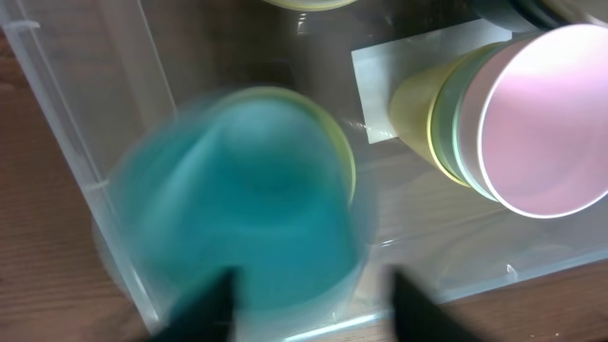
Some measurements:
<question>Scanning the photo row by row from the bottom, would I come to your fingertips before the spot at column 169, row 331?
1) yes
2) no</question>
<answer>2</answer>
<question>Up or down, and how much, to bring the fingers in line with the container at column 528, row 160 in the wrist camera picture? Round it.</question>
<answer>Up by 0.02 m.</answer>
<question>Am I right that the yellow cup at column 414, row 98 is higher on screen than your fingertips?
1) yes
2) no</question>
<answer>1</answer>
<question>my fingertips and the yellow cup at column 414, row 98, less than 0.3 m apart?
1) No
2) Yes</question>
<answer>2</answer>
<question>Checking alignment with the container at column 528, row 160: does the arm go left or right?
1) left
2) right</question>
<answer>2</answer>
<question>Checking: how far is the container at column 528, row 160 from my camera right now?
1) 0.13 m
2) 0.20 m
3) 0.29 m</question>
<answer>1</answer>
